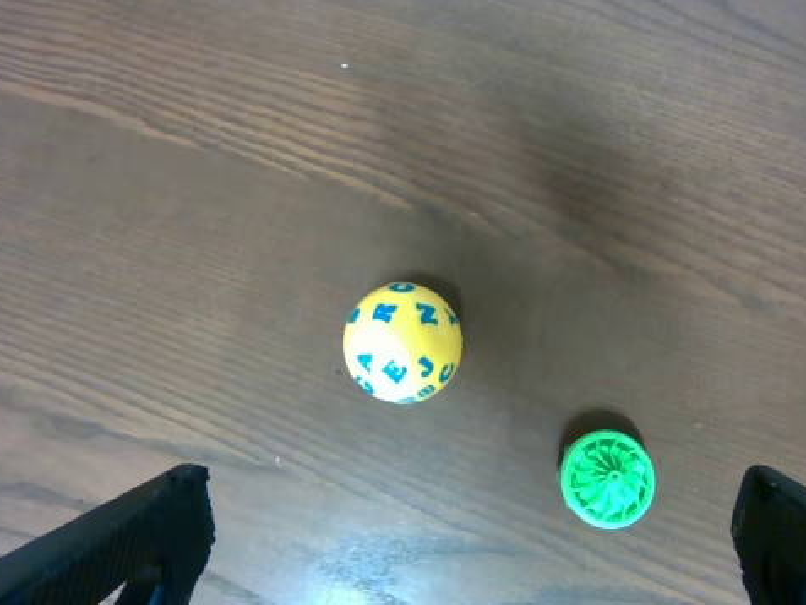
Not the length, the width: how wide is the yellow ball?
~62 mm.
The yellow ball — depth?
~281 mm.
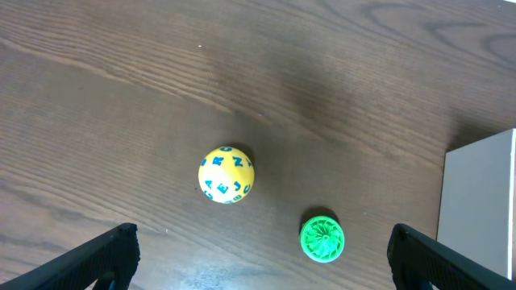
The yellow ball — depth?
~287 mm.
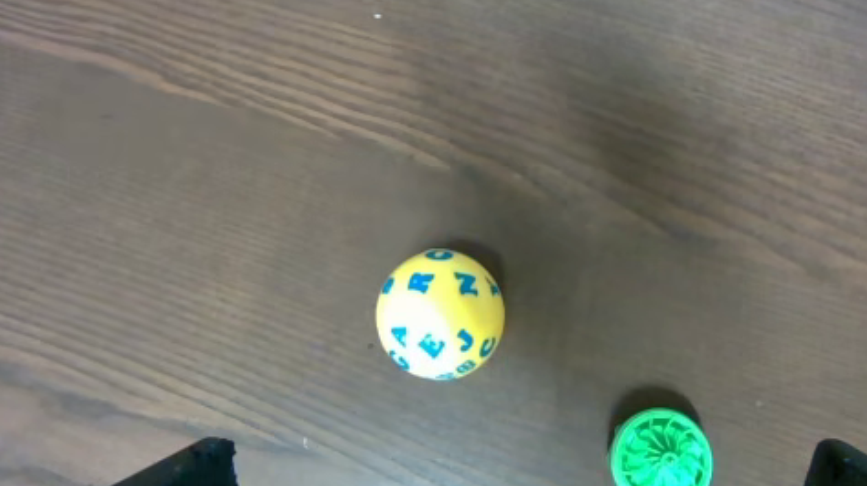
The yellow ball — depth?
~281 mm.
